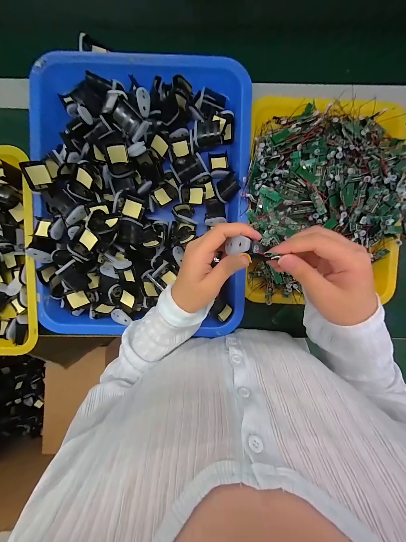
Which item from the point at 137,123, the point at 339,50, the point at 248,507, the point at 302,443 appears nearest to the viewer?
the point at 248,507

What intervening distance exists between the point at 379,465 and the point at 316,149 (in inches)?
14.01

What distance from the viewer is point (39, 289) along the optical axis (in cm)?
32.6

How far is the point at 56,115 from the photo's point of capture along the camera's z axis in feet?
1.099

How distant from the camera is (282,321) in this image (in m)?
0.364

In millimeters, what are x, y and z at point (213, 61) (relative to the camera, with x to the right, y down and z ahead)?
(16, -318, 310)

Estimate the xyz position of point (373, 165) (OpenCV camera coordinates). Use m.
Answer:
(0.251, -0.156, 0.300)

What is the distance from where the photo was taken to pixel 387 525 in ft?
0.421

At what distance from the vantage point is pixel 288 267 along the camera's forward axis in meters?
0.189

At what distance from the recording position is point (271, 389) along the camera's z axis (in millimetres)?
204

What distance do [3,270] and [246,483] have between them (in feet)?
1.445

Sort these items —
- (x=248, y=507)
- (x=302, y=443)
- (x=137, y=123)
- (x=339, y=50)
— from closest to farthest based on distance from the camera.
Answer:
(x=248, y=507)
(x=302, y=443)
(x=137, y=123)
(x=339, y=50)

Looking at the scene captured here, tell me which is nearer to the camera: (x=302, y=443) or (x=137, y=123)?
(x=302, y=443)

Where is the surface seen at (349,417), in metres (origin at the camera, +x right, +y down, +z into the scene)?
(0.131, 0.131, 0.182)

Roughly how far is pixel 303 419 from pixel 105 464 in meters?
0.177

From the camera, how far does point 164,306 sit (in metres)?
0.237

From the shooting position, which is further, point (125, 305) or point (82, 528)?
point (125, 305)

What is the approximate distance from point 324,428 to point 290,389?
0.038 m

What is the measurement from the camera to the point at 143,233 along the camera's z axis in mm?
340

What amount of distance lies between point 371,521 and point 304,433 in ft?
0.171

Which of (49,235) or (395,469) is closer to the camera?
(395,469)

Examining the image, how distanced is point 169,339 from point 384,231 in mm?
372

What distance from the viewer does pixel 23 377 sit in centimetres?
76.1
